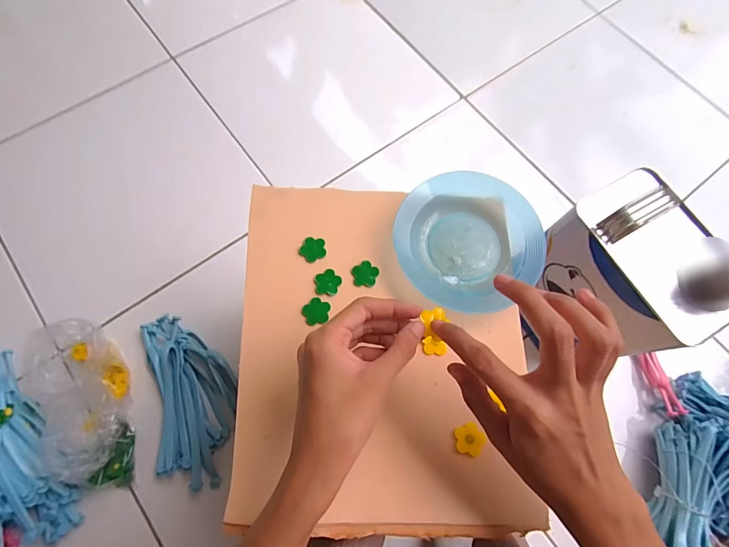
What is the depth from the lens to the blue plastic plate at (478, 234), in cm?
33.2
